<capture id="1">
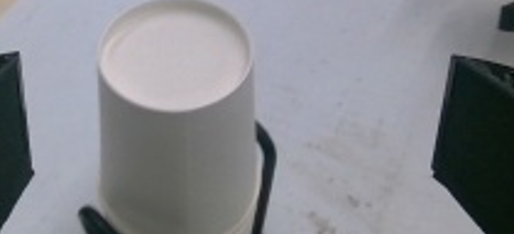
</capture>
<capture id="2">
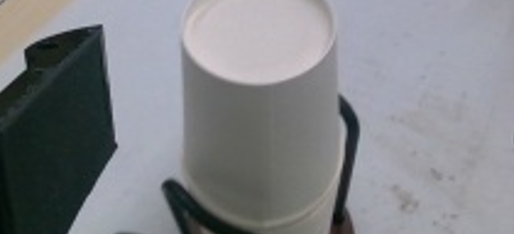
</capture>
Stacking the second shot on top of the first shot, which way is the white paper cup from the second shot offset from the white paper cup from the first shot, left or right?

Right.

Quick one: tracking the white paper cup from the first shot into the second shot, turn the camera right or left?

Right.

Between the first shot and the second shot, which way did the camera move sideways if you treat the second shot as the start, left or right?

Right.

